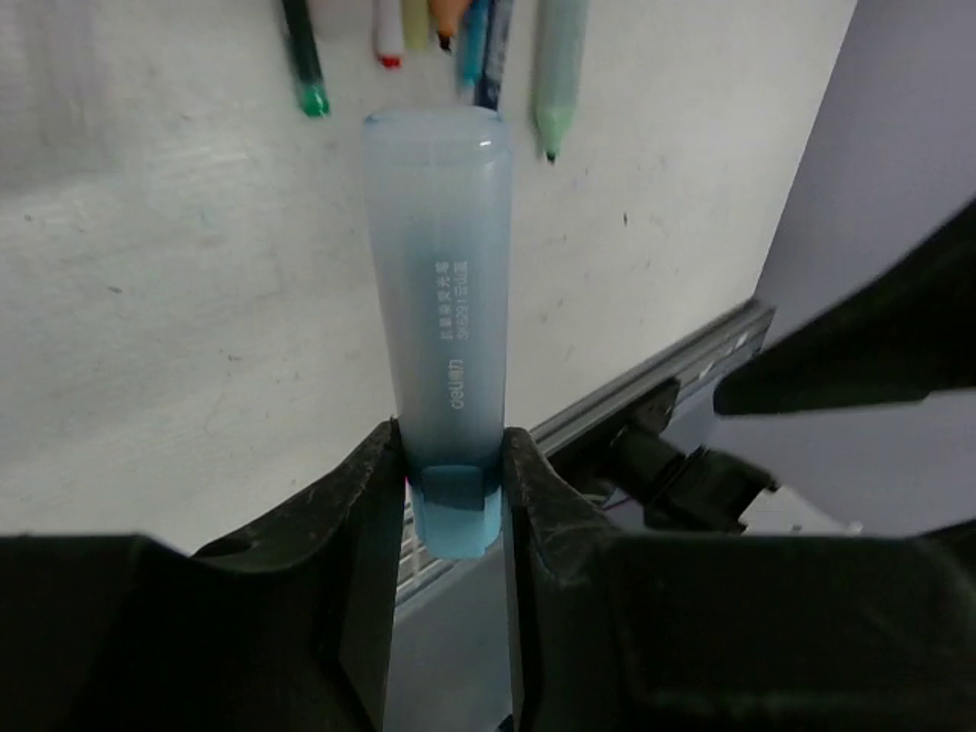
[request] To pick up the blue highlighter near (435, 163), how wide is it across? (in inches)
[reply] 0.9 in
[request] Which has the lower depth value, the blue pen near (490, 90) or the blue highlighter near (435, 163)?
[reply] the blue highlighter
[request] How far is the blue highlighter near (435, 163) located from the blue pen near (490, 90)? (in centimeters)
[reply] 20.3 cm
